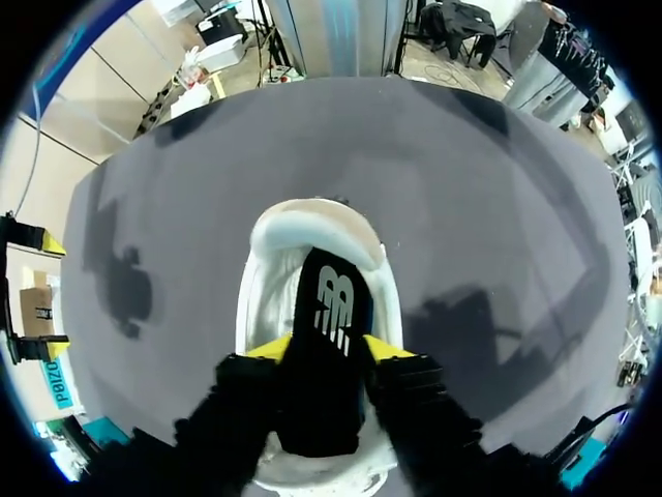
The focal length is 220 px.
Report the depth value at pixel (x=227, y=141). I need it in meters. Approx. 0.223 m
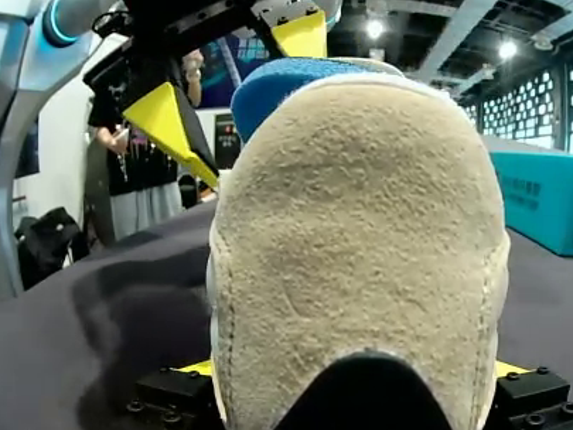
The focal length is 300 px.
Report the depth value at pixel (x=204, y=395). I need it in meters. Approx. 0.073 m
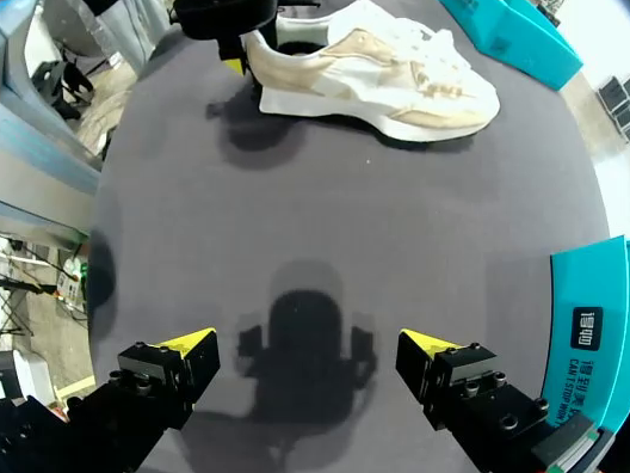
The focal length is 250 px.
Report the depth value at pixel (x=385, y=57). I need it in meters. Approx. 0.180 m
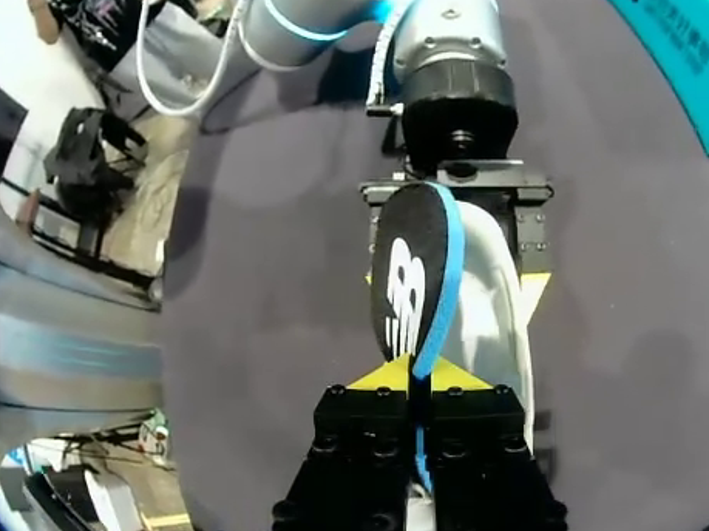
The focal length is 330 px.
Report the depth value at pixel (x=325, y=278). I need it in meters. Approx. 0.281 m
